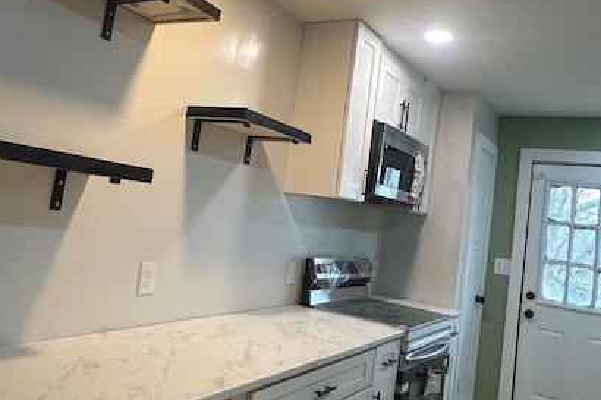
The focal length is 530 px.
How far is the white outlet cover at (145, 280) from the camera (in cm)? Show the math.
Edges: (149, 261), (145, 296)
Actual span ~ 12.9 cm
Span in pixels = sqrt((149 - 145)**2 + (296 - 261)**2) = 35 px
Distance = focal length * actual span / span in pixels = 530 * 12.9 / 35 = 195.3 cm
